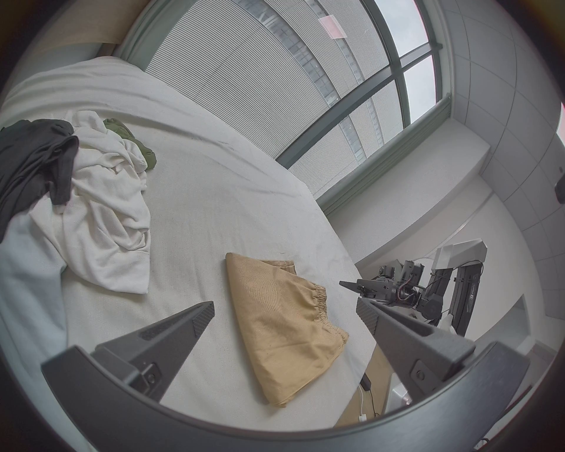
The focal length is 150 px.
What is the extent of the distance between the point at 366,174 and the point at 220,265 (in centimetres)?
196.1

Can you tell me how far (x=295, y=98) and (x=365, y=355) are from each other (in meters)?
1.624

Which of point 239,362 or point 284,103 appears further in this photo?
point 284,103

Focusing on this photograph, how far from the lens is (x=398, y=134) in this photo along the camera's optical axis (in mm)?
1405

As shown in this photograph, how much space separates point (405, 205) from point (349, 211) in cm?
75.0

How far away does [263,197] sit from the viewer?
1.849 ft

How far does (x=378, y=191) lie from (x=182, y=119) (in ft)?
7.138

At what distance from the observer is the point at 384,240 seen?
1.710 metres

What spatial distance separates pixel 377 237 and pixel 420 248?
965 millimetres

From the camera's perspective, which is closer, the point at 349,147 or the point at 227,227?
the point at 227,227

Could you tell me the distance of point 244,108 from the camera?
942mm

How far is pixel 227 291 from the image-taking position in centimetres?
23.6

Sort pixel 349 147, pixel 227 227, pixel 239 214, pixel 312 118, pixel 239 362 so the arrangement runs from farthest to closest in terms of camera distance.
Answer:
pixel 349 147 → pixel 312 118 → pixel 239 214 → pixel 227 227 → pixel 239 362

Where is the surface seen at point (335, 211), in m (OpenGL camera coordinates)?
(0.741, 0.213, -2.059)

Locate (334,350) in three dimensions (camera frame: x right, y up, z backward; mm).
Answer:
(104, -244, -240)

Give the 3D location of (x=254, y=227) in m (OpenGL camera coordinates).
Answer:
(-0.074, -0.002, -0.406)

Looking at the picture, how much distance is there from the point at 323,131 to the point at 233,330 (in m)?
1.496

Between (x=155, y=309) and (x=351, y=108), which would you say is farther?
(x=351, y=108)

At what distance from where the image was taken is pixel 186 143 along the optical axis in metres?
0.381

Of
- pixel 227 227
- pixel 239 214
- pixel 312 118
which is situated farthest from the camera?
pixel 312 118

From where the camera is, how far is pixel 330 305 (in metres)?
0.439

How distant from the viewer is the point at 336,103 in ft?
3.714

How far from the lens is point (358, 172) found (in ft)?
5.379
